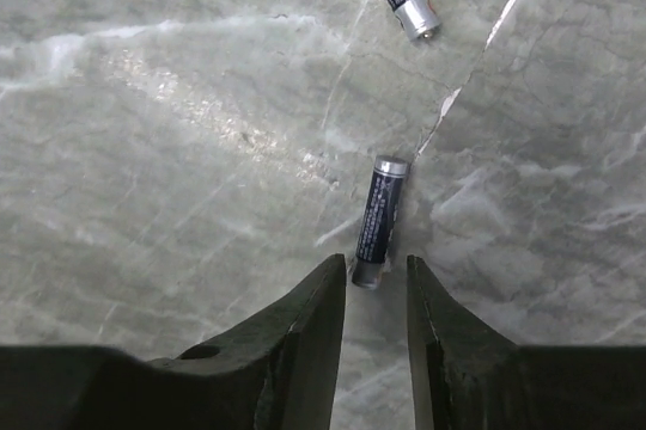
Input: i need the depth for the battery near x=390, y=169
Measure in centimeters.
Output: The depth is 14.1cm.
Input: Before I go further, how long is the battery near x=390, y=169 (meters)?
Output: That's around 0.043m.
